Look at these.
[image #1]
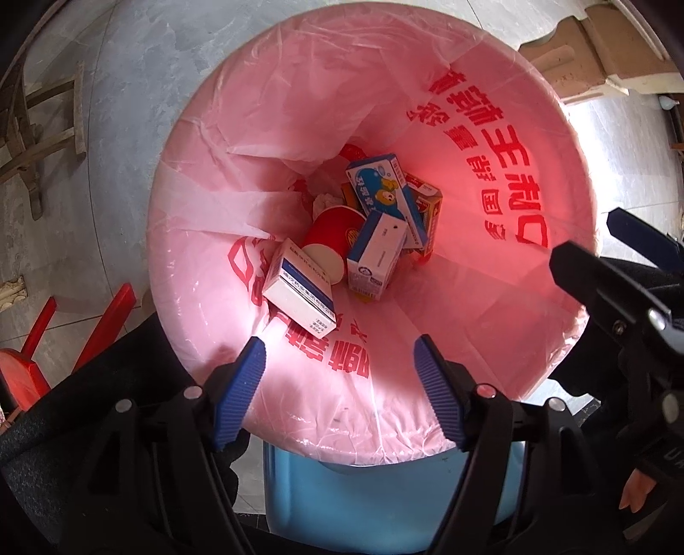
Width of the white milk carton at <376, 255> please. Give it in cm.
4.4 cm wide.
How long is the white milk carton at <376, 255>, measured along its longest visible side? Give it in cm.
Probably 9.0 cm.
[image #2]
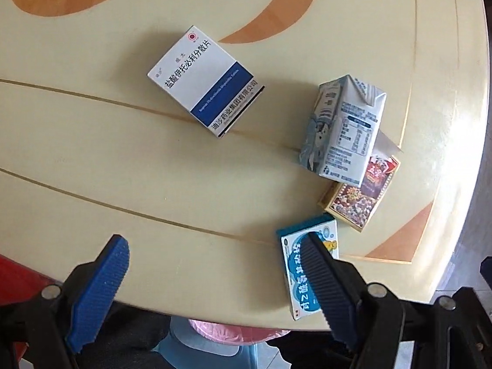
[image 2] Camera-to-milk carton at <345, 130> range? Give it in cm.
Roughly 18.5 cm from the viewpoint.
